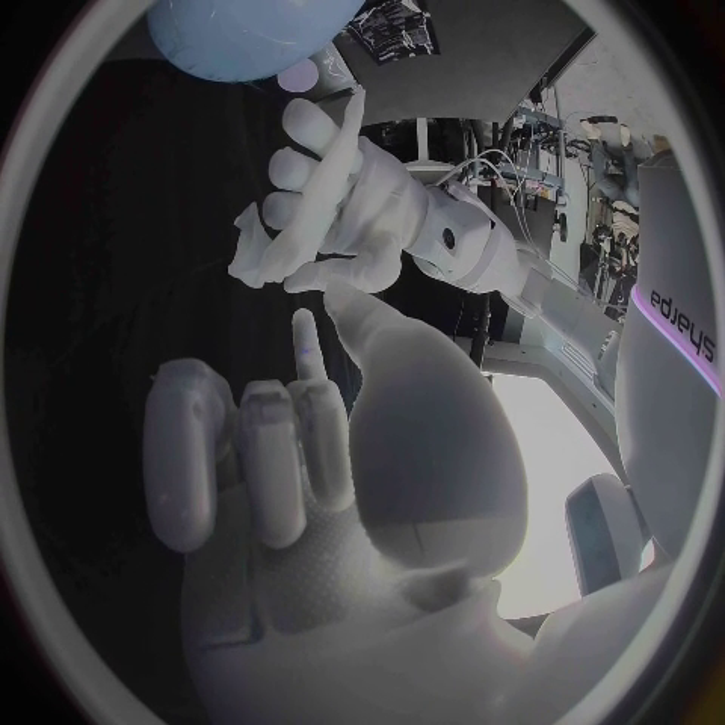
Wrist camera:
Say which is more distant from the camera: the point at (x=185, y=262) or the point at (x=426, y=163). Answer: point at (x=426, y=163)
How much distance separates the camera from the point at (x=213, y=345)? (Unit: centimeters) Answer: 56
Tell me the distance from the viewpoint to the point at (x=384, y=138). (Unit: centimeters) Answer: 216
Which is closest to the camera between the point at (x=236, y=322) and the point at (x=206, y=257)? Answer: point at (x=206, y=257)
